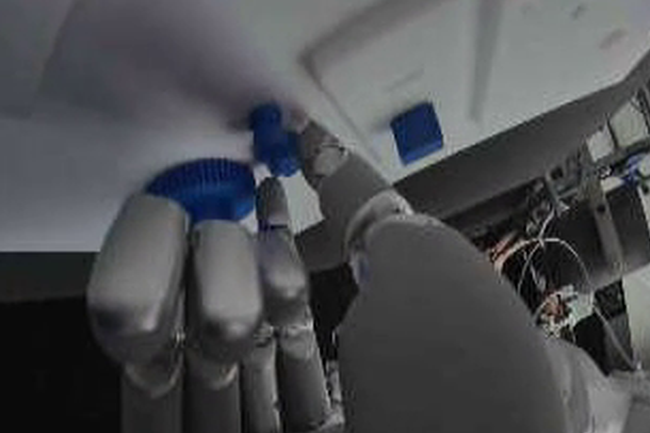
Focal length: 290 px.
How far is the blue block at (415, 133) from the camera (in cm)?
12.8
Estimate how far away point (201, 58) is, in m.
0.07
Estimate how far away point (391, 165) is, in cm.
19.3
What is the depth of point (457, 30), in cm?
8.4
